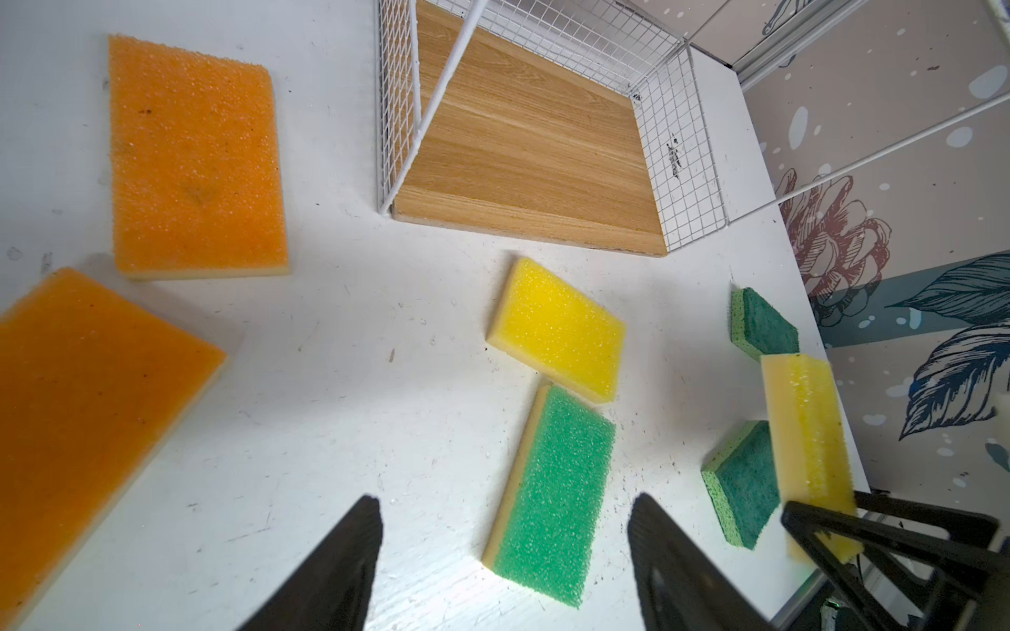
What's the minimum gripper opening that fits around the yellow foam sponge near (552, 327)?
Around 0.072 m across.
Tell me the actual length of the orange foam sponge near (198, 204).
About 0.117 m.
